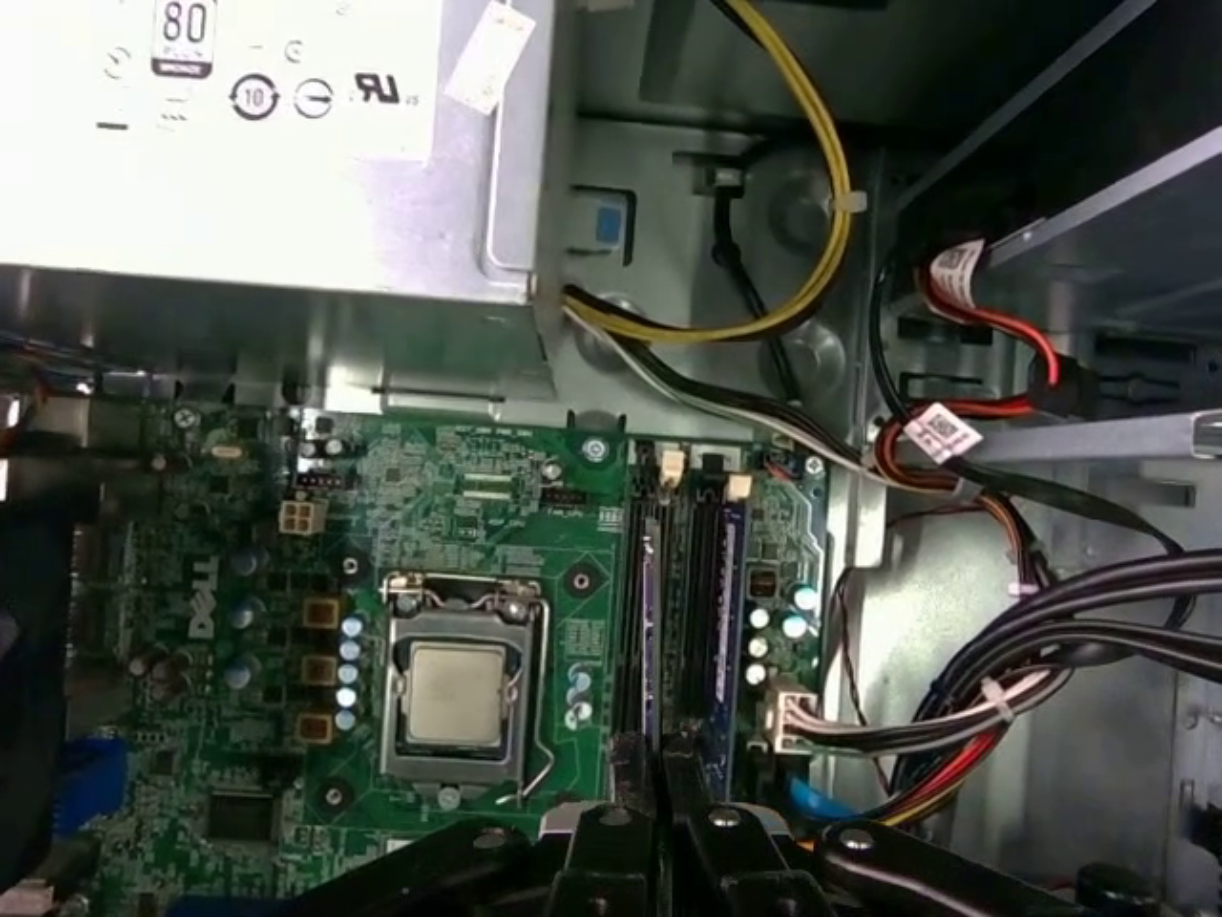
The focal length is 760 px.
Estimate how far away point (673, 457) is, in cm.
23.4
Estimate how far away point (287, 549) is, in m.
0.24
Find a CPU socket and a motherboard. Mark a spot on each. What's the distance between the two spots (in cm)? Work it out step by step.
CPU socket: pixel (468, 635), depth ≈ 24.2 cm
Motherboard: pixel (388, 629), depth ≈ 24.2 cm
Difference across the image ≈ 2.6 cm
Depth difference = 24.2 − 24.2 = 0.0 cm
Distance = √(difference across the image² + depth difference²) = √(2.6² + 0.0²) = 2.6 cm
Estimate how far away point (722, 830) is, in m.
0.11
